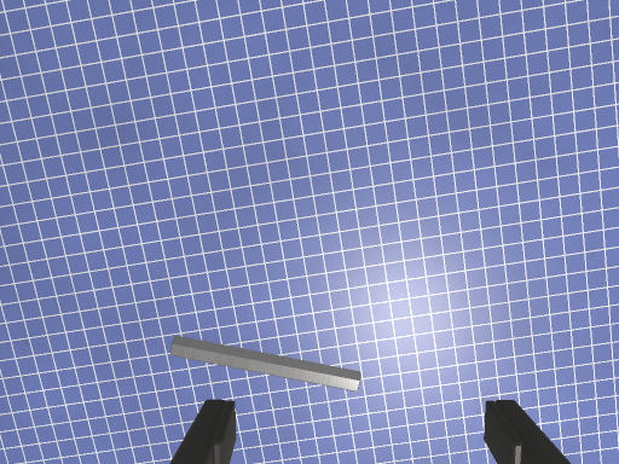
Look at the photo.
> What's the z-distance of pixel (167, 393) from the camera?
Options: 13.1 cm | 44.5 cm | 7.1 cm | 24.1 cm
24.1 cm
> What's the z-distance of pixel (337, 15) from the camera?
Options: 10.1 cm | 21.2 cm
21.2 cm
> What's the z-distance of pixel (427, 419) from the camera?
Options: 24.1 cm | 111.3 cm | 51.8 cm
24.1 cm
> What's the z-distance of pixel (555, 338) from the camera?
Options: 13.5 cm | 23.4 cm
23.4 cm
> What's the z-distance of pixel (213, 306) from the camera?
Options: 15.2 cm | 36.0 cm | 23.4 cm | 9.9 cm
23.4 cm
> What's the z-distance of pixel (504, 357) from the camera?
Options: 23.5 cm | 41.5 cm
23.5 cm
